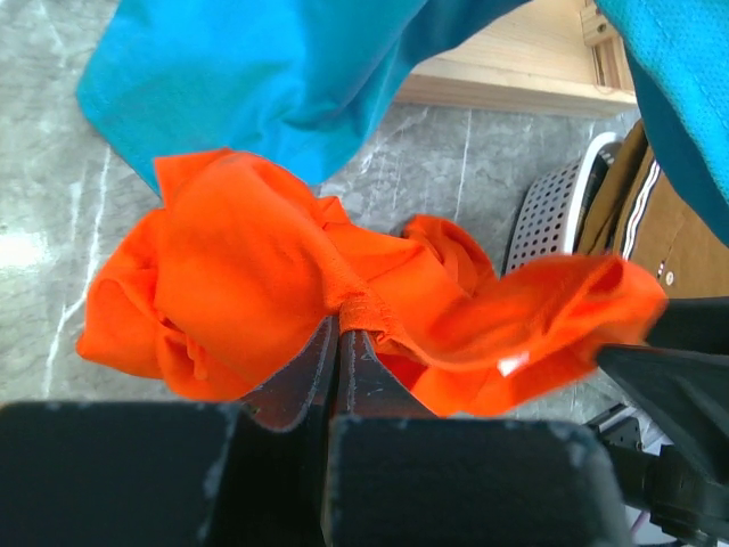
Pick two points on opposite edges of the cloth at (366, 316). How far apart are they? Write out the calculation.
Actual size ≈ 27.0 cm
Edge pixels: (119, 247), (578, 377)
Apparent size = sqrt((578 - 119)^2 + (377 - 247)^2) = 477 px
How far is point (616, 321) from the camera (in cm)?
22.9
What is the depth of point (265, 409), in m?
0.07
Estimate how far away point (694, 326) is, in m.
0.27
